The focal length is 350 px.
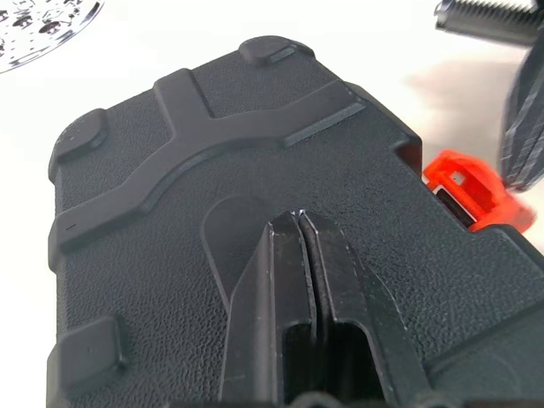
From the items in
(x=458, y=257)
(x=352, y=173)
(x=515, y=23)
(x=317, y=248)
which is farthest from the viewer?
(x=515, y=23)

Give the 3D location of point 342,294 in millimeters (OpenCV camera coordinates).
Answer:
(13, 16, 62)

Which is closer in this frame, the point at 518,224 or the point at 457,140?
the point at 518,224

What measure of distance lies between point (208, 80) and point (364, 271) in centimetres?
11.9

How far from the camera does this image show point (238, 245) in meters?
0.11

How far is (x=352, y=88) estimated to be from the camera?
135 millimetres

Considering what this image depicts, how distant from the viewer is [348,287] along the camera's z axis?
0.06m

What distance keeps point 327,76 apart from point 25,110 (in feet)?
0.84

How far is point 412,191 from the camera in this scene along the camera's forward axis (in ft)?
0.35

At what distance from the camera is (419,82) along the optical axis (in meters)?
0.21

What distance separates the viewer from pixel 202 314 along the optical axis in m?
0.10

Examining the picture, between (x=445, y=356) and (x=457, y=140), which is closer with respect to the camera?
(x=445, y=356)

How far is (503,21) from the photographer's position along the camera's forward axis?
156mm

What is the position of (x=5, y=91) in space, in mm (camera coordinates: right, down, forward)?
(-229, -97, 295)

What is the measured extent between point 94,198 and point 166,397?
0.248 ft

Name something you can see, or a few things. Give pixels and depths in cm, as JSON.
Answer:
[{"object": "black tool case", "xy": [217, 196], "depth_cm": 11.9}]

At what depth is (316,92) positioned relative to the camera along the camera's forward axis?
0.14 m
